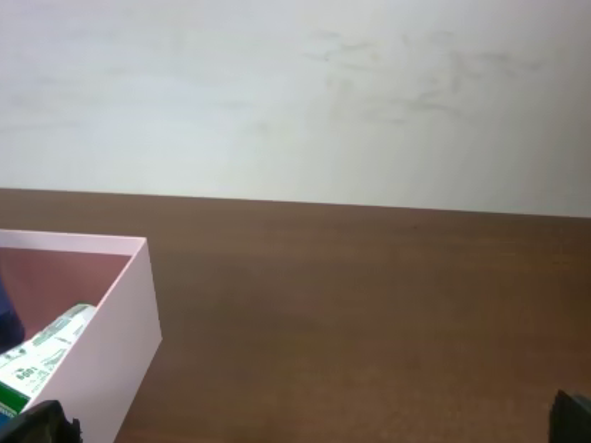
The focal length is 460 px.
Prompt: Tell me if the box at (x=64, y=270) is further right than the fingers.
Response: No

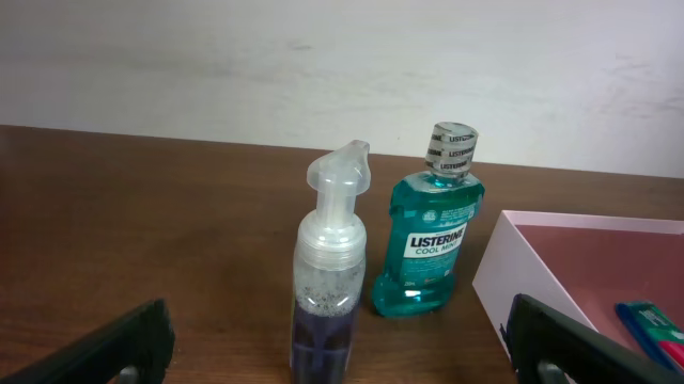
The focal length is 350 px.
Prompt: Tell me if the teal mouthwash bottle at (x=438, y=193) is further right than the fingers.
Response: Yes

